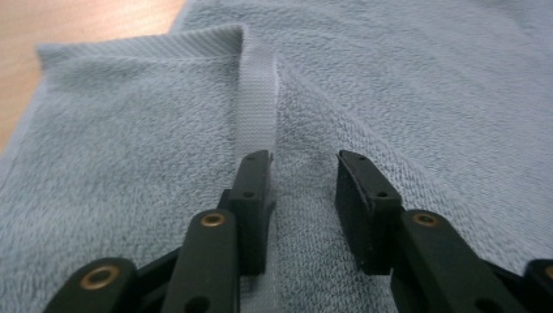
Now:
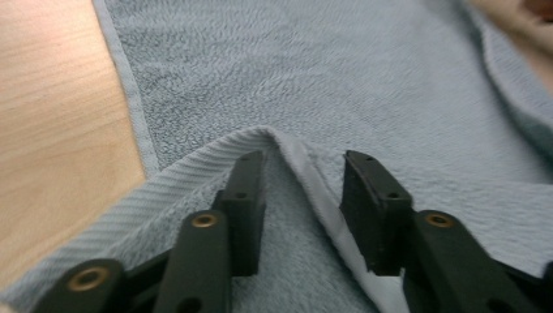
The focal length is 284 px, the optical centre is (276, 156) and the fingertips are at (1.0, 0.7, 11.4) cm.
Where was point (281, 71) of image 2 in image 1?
[325, 30]
